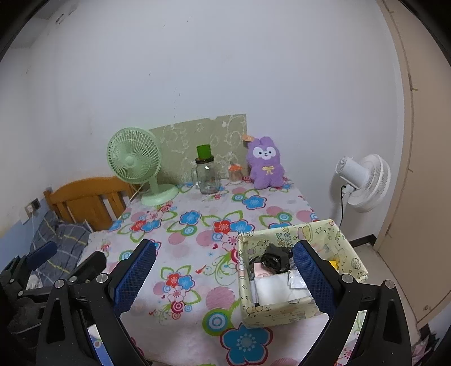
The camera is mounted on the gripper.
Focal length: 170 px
Can I get the width of the purple plush bunny near (264, 163)? Use a full sentence.
Answer: For the purple plush bunny near (264, 163), the width is 11.7 cm.
The purple plush bunny near (264, 163) or the patterned box near (349, 248), farther from camera? Use a full sentence.
Answer: Ranking the purple plush bunny near (264, 163) and the patterned box near (349, 248) by depth, the farther comes out as the purple plush bunny.
I need the actual distance from the purple plush bunny near (264, 163) to the patterned box near (349, 248), not the on-screen one. Use a full sentence.
Answer: The real-world distance between the purple plush bunny near (264, 163) and the patterned box near (349, 248) is approximately 46.4 cm.
